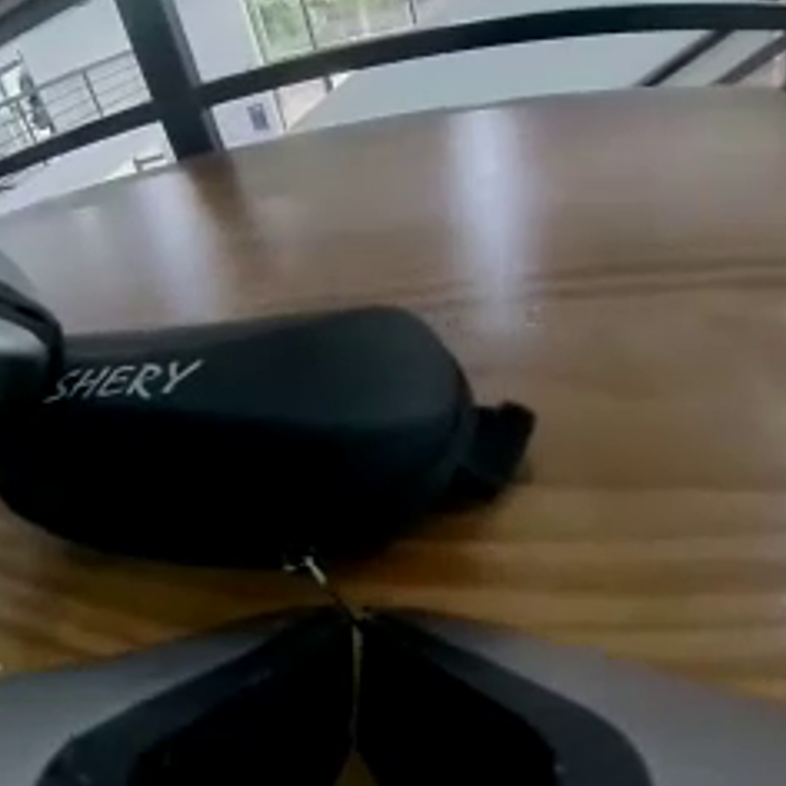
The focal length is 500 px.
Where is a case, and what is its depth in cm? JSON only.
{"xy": [244, 424], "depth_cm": 10.8}
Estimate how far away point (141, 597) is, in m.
0.137
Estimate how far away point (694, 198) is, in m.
0.232
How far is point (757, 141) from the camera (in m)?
0.273
